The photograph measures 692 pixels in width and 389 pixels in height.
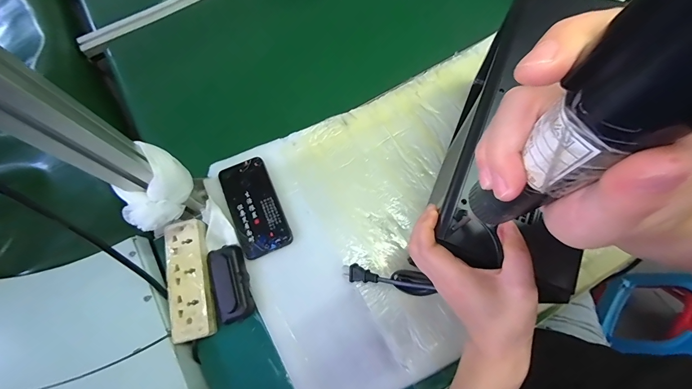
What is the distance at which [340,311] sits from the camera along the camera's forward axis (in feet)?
1.540

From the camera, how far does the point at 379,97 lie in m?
0.581

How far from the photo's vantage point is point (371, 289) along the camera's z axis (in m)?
0.473

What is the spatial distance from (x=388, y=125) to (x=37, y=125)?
439 mm

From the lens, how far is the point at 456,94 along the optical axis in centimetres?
57.3

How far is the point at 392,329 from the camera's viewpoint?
18.02 inches

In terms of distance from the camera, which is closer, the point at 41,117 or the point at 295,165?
the point at 41,117

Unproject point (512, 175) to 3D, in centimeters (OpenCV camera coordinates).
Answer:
(7.9, -0.9, 15.4)

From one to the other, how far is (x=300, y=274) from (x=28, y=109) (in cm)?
34.4

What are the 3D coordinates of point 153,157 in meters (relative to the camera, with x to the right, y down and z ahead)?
(-0.234, -0.045, 0.395)

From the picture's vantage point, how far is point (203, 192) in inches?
20.23

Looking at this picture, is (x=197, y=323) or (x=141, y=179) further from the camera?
(x=197, y=323)

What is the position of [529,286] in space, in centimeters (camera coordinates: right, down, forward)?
(15.4, 7.7, 27.3)

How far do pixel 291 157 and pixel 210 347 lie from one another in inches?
12.05

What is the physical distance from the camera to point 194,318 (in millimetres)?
448

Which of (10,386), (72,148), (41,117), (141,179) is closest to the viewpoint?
(41,117)

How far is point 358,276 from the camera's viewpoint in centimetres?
46.0

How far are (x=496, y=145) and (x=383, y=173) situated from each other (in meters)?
0.377

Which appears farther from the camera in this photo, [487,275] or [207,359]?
[207,359]

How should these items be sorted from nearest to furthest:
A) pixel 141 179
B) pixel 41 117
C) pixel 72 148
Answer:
pixel 41 117
pixel 72 148
pixel 141 179

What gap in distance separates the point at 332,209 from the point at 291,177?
86mm

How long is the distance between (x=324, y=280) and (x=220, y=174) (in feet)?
0.773

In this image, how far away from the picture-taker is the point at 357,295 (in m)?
0.473
